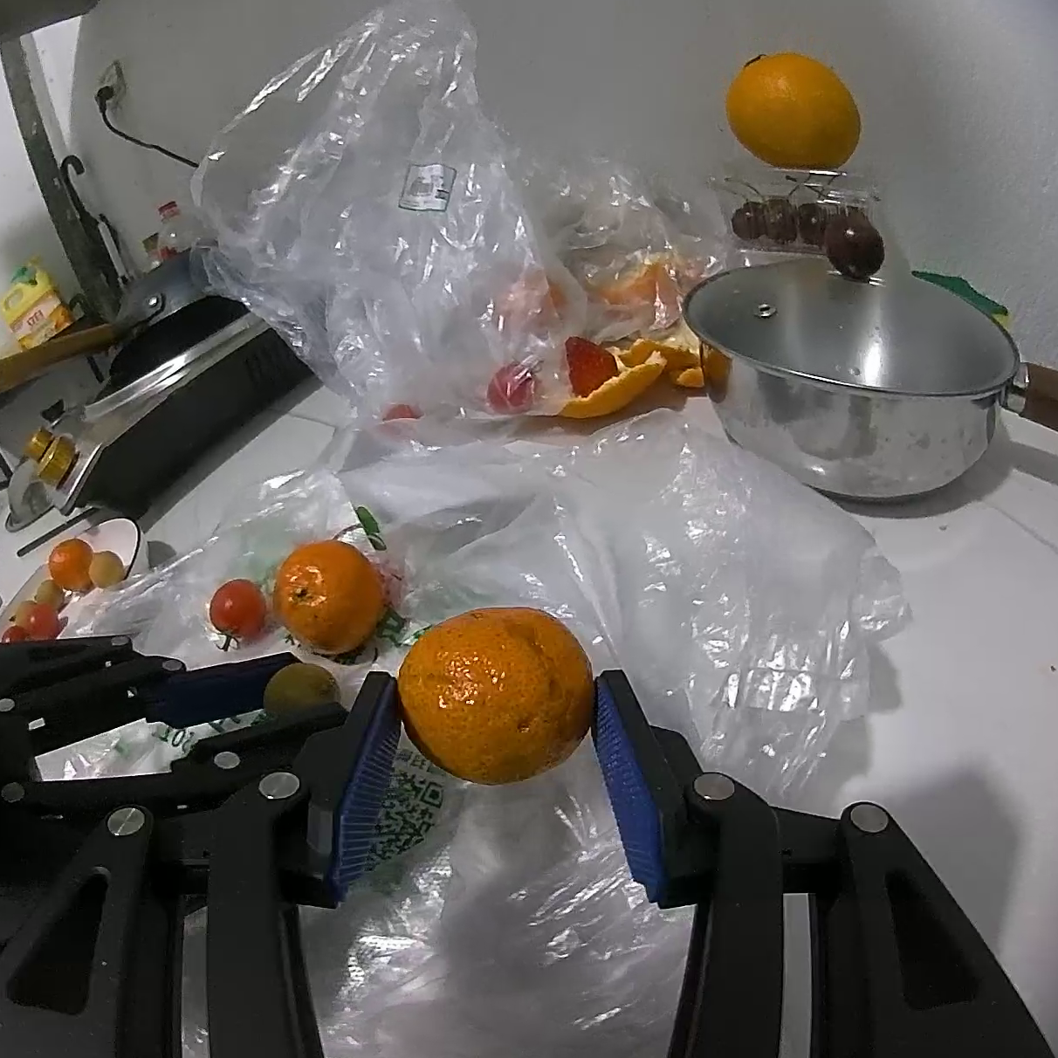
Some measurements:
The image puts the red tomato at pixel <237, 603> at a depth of 224 millimeters.
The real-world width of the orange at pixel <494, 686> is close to 42 millimeters.
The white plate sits 310 millimeters from the camera.
